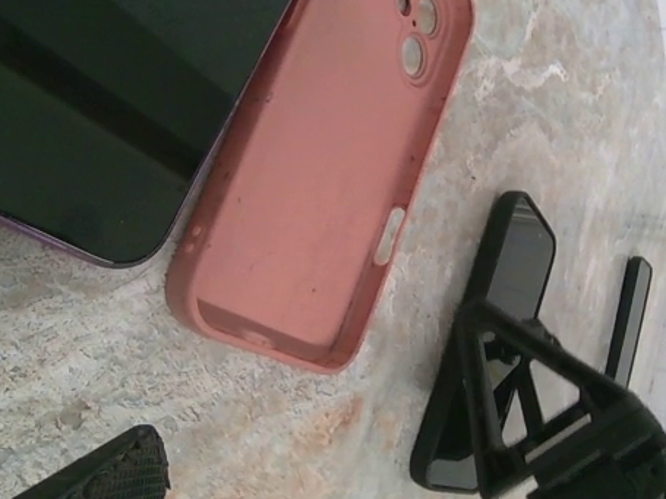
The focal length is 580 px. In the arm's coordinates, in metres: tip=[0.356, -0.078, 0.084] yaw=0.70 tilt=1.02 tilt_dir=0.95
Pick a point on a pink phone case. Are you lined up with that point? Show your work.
Pink phone case: at (278, 271)
Spot straight below the gripper: (139, 353)
Gap right in the image ≈ 0.042 m
Gap up in the image ≈ 0.010 m
Image right, in the arm's axes = (cos(yaw), sin(yaw)) = (cos(0.70), sin(0.70)) = (0.765, 0.644)
Image up, in the arm's axes = (-sin(yaw), cos(yaw)) = (-0.644, 0.765)
Move = gap right × image right + gap up × image up = 0.042 × (0.765, 0.644) + 0.010 × (-0.644, 0.765) = (0.026, 0.035) m
Target = tip + move = (0.356, -0.078) + (0.026, 0.035) = (0.382, -0.043) m
Distance to move = √(0.026² + 0.035²) = 0.044 m
Lined up (within 0.02 m)? 0.044 ≥ 0.02, so no
